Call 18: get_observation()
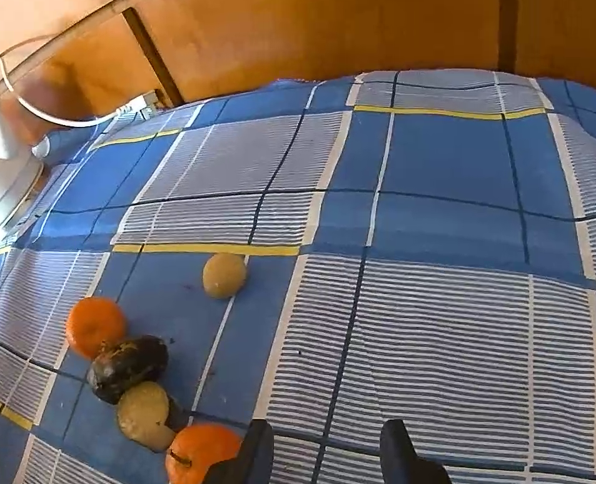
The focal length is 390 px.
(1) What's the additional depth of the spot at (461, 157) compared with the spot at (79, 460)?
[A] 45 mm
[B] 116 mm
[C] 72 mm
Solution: [C]
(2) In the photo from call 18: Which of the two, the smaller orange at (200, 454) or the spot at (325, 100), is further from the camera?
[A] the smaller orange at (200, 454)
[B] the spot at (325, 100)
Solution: [B]
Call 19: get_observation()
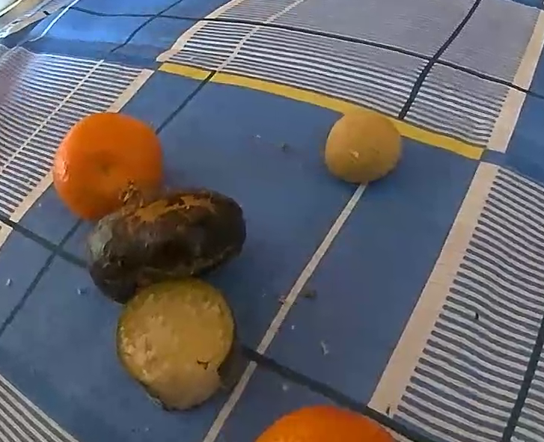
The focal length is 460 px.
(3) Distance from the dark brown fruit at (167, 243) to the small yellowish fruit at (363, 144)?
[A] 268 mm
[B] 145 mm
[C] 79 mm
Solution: [C]
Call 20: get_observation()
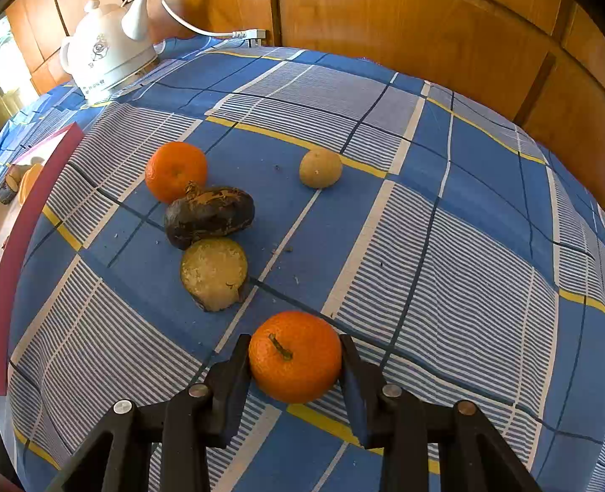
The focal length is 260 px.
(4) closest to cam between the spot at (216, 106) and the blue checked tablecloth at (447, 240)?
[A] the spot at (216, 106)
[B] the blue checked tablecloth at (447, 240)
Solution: [B]
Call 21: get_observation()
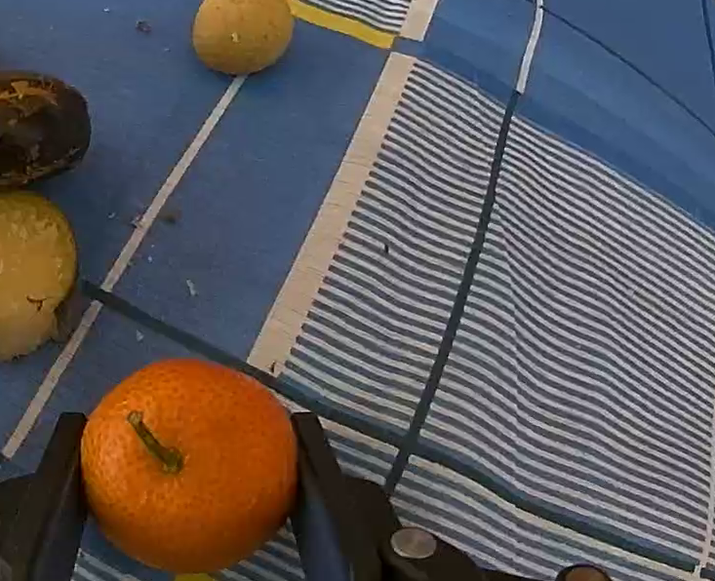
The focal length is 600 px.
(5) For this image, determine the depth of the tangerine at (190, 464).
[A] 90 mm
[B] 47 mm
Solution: [A]
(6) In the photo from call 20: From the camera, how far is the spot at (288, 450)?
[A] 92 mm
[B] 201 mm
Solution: [A]
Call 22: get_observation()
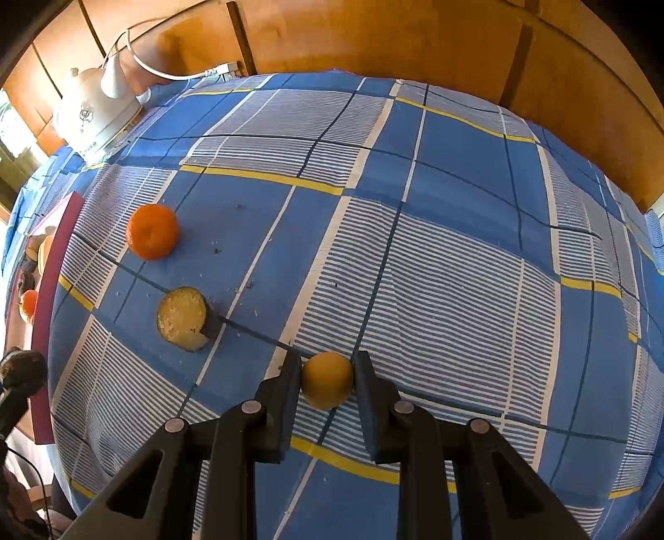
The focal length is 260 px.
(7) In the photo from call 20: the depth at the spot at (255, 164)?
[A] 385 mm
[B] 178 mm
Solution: [B]
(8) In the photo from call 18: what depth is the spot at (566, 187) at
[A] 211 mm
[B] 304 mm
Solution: [A]
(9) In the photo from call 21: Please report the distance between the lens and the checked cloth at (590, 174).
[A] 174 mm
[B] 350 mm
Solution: [A]
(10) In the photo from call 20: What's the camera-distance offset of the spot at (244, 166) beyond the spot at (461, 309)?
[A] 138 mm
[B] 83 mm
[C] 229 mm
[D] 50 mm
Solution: [D]
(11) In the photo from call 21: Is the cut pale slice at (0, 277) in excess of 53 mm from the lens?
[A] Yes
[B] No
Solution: [A]
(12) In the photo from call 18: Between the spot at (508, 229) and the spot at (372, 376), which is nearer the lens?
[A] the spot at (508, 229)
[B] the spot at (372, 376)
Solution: [B]
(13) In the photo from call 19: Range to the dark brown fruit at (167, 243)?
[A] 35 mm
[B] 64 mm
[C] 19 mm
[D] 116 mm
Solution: [D]
